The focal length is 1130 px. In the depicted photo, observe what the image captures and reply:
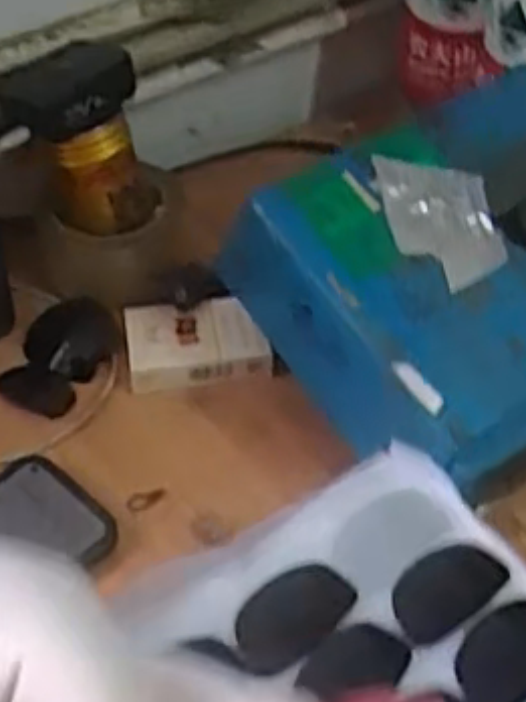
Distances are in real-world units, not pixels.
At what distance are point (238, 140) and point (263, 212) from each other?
0.280 m

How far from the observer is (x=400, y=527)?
49.8 cm

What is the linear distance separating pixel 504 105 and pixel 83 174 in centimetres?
26.2

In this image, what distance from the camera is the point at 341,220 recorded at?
0.623 m

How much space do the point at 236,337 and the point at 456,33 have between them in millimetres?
288

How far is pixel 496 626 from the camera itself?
1.533 feet

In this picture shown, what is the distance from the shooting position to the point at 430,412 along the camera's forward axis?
580 mm

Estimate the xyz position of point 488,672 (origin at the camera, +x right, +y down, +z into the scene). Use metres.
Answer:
(0.087, 0.124, 0.455)

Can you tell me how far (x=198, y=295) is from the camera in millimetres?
743

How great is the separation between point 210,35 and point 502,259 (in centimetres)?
29.1

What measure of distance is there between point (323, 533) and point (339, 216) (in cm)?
19.7

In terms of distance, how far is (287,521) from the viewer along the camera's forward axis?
51.0cm

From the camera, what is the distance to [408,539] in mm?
495

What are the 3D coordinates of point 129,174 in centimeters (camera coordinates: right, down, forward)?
(-8.5, -11.3, 71.6)

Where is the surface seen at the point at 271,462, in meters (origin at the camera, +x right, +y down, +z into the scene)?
(0.004, 0.064, 0.661)

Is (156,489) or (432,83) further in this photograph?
(432,83)

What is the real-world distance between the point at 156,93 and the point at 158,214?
10.5 cm

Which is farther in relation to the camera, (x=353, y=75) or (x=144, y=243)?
(x=353, y=75)

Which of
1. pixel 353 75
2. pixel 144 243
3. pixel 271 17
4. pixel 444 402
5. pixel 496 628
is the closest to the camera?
pixel 496 628

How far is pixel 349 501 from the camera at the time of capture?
513 millimetres

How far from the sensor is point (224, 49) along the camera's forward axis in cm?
81.1

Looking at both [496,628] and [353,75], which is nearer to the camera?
[496,628]

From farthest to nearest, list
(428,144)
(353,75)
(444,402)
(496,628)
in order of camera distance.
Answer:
(353,75) > (428,144) > (444,402) > (496,628)
